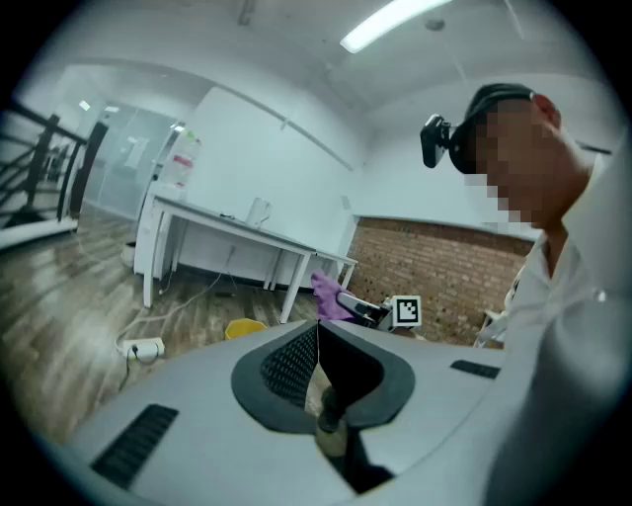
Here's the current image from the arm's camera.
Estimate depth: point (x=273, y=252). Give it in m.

It's 1.85 metres away.

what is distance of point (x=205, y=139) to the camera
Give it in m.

1.14 metres or so.

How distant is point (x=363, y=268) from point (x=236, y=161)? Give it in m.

About 2.06 metres.

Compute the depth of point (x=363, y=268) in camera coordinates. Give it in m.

It's about 2.00 metres away.

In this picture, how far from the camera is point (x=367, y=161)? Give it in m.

Estimated at 2.31 metres.

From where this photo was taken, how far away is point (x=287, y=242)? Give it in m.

Roughly 1.11 metres from the viewpoint.

